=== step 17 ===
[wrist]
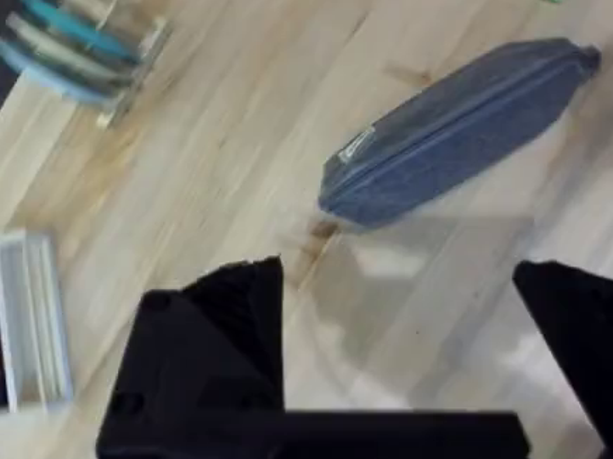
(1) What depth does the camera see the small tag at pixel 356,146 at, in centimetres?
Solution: 43.8 cm
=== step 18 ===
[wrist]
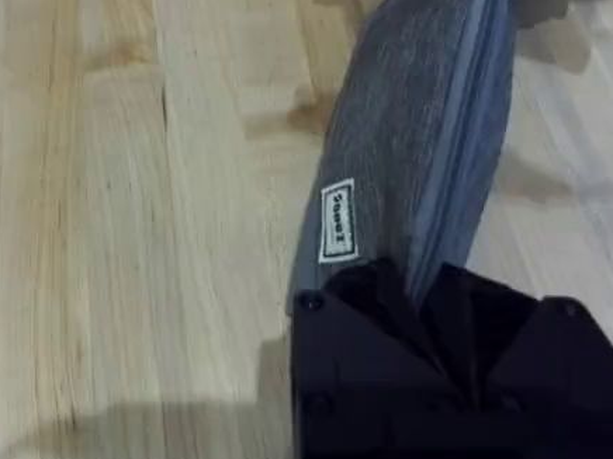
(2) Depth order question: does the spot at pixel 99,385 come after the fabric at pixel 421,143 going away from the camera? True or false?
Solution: true
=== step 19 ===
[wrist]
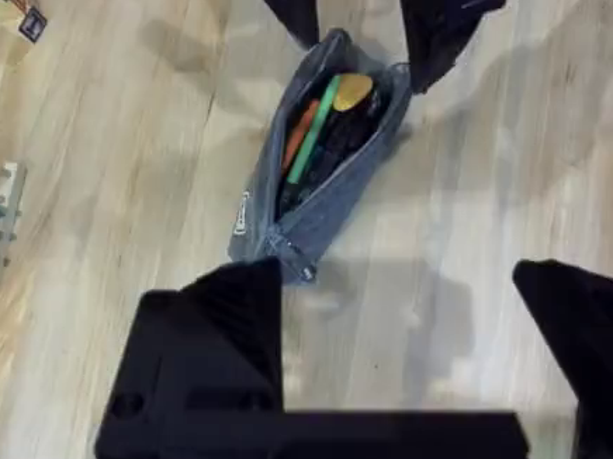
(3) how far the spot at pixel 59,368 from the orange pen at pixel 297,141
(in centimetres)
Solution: 31.2 cm
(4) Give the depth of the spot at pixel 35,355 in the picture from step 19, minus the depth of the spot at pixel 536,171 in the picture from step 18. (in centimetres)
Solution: 17.6 cm
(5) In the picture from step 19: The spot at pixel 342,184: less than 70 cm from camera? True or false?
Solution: true
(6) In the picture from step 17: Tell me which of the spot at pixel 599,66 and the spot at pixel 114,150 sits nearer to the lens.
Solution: the spot at pixel 599,66
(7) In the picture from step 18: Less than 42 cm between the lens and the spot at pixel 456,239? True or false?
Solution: true
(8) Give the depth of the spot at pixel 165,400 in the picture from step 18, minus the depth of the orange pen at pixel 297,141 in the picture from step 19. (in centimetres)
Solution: -22.3 cm
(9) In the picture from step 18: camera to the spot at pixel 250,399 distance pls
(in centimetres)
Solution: 24.2 cm
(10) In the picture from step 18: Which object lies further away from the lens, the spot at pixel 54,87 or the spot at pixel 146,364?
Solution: the spot at pixel 54,87
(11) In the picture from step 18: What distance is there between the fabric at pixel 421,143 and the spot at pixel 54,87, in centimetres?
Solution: 22.2 cm
